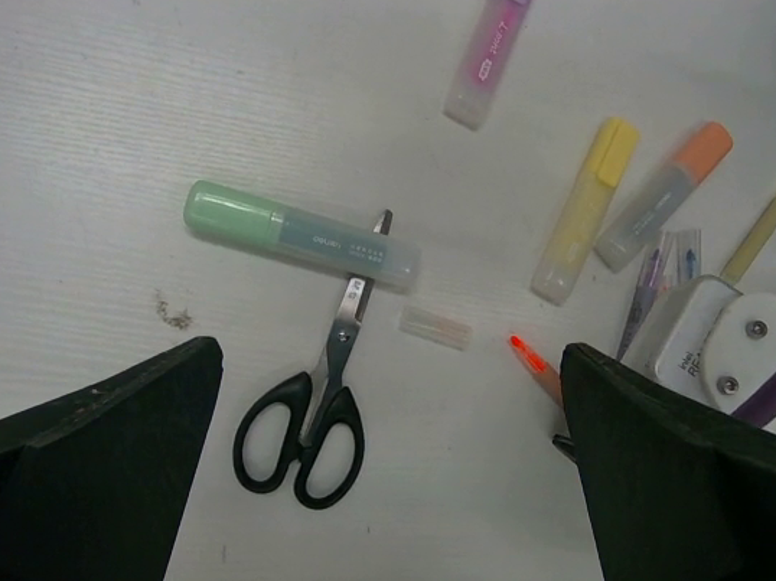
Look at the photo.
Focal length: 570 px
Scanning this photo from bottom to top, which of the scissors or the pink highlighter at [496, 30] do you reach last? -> the pink highlighter
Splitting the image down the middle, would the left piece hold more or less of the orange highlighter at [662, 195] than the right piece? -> less
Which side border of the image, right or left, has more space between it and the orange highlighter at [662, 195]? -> left
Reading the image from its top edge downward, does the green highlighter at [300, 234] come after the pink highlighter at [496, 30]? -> yes
